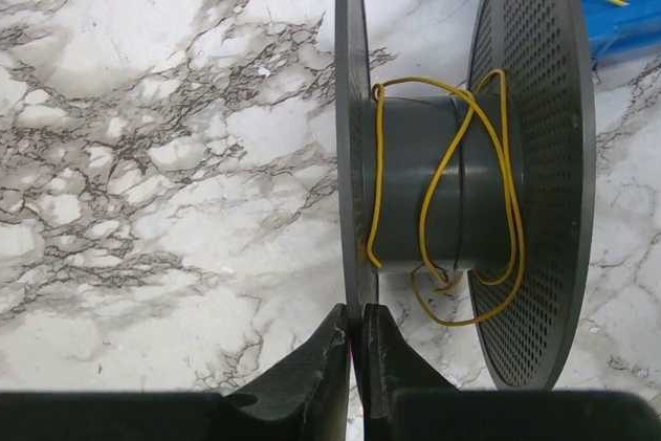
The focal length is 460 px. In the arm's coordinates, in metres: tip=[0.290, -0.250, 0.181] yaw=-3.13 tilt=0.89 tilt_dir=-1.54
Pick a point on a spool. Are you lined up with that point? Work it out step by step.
Spool: at (528, 39)
Spot straight below the gripper: (375, 288)
Gap right in the image ≈ 0.060 m
Gap up in the image ≈ 0.097 m
Image right, in the arm's axes = (cos(yaw), sin(yaw)) = (cos(-3.13), sin(-3.13)) = (-1.000, -0.012)
Image up, in the arm's axes = (-sin(yaw), cos(yaw)) = (0.012, -1.000)
Move = gap right × image right + gap up × image up = 0.060 × (-1.000, -0.012) + 0.097 × (0.012, -1.000) = (-0.059, -0.098) m
Goal = tip + move = (0.290, -0.250) + (-0.059, -0.098) = (0.231, -0.348) m
Length of the move = √((-0.059)² + (-0.098)²) = 0.114 m
Lined up (within 0.02 m)? 0.114 ≥ 0.02, so no
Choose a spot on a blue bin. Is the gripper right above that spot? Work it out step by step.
Blue bin: at (633, 26)
Spot straight below the gripper: (375, 288)
Gap right in the image ≈ 0.147 m
Gap up in the image ≈ 0.150 m
Image right, in the arm's axes = (cos(yaw), sin(yaw)) = (cos(-3.13), sin(-3.13)) = (-1.000, -0.012)
Image up, in the arm's axes = (-sin(yaw), cos(yaw)) = (0.012, -1.000)
Move = gap right × image right + gap up × image up = 0.147 × (-1.000, -0.012) + 0.150 × (0.012, -1.000) = (-0.145, -0.152) m
Goal = tip + move = (0.290, -0.250) + (-0.145, -0.152) = (0.145, -0.402) m
Length of the move = √((-0.145)² + (-0.152)²) = 0.210 m
Lined up (within 0.02 m)? 0.210 ≥ 0.02, so no
